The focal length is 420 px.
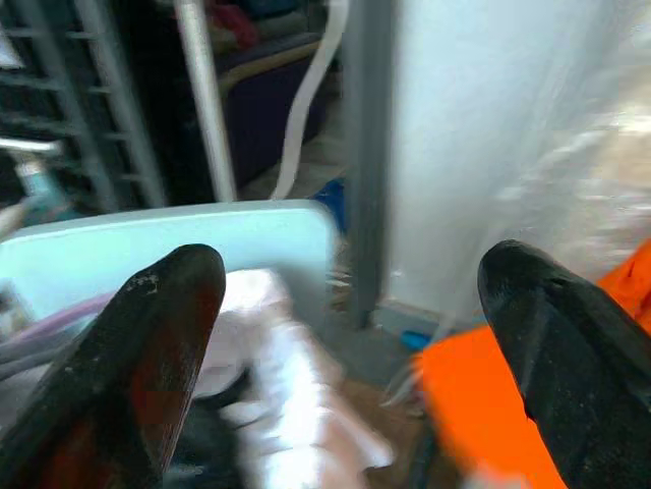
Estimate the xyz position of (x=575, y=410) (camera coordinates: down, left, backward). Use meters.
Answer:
(0.027, -0.040, -0.067)

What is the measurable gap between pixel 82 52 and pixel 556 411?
1259mm

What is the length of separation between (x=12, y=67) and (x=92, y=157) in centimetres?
29.7

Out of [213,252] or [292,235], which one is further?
[292,235]

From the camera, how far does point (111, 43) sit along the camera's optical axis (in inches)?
37.39

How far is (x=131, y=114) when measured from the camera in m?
1.052

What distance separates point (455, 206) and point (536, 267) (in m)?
0.804

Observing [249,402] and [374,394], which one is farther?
[374,394]

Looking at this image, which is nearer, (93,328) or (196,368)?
(93,328)

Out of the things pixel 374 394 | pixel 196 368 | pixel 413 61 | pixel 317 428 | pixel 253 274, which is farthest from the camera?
pixel 374 394

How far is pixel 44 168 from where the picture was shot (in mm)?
1113

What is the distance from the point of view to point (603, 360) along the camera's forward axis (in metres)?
0.061

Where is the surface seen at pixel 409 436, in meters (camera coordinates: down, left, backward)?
(0.419, -0.173, -0.893)

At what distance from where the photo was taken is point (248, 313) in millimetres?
382

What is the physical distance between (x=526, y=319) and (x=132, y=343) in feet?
0.228

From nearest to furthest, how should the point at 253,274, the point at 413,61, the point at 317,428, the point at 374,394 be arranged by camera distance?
the point at 317,428 → the point at 253,274 → the point at 413,61 → the point at 374,394

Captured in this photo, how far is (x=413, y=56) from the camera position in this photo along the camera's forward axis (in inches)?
29.47

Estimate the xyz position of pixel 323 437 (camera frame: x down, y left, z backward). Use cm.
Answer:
(13.7, 0.4, -29.2)

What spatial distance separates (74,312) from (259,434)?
224 mm

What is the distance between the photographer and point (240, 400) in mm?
337

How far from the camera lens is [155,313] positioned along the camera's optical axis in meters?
0.067

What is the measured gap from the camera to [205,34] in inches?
39.59

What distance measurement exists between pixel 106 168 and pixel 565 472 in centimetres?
131.7
